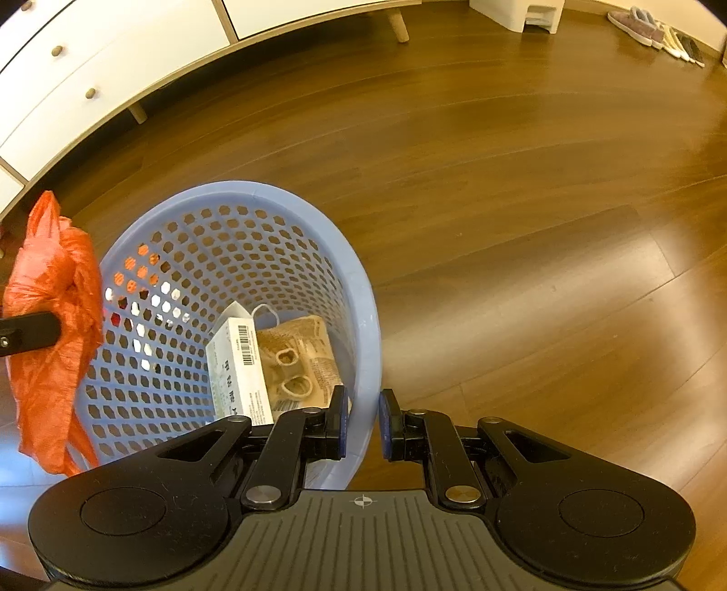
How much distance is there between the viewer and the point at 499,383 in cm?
36.3

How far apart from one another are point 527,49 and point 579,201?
490 mm

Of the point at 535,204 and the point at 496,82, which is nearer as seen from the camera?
the point at 535,204

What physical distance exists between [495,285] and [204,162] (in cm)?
52.4

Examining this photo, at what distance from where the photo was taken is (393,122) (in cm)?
49.6

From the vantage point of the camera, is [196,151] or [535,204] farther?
[196,151]

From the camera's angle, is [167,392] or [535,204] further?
[535,204]

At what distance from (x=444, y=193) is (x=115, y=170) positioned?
0.71m

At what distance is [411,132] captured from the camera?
48.5cm

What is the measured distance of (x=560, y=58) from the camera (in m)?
0.54

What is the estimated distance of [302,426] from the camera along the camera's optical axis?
8.3 cm

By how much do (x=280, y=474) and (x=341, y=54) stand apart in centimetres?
79.8

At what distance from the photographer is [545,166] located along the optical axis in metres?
0.45

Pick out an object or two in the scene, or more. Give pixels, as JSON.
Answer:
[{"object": "white barcoded carton", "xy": [239, 368]}]

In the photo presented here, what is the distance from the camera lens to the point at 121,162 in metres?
0.56

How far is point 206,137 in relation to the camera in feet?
1.77

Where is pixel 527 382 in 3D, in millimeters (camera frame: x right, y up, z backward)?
(192, -81, -360)

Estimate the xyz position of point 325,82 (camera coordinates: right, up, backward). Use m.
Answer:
(-0.077, 0.453, -0.549)
